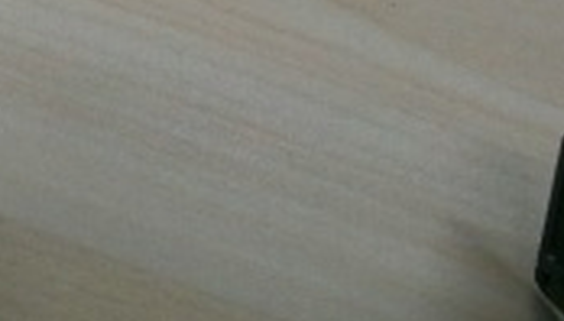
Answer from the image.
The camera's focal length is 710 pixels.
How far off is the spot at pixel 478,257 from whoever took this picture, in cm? 10.9
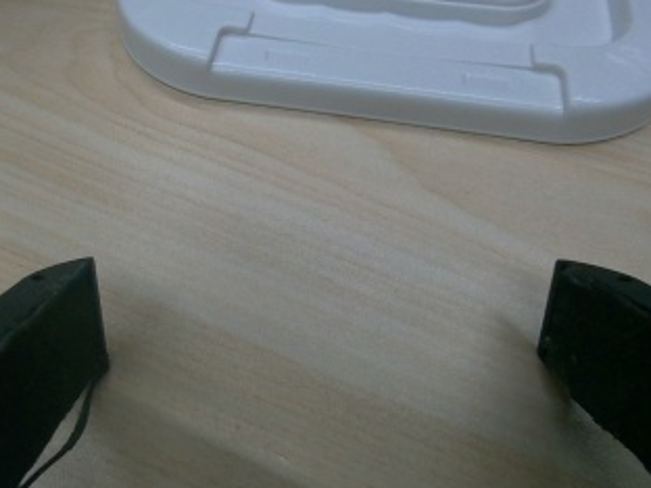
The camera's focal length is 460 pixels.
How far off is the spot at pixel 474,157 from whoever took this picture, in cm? 12.5
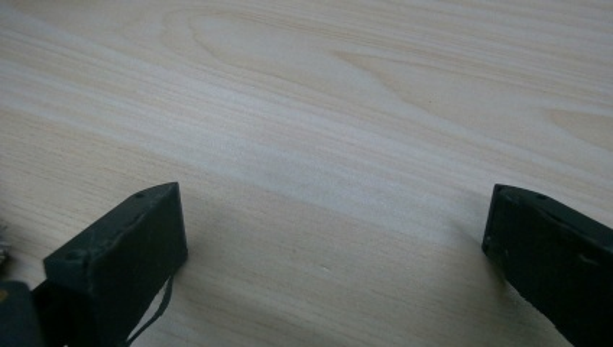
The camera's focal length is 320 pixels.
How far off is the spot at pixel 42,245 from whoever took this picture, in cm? 9.8
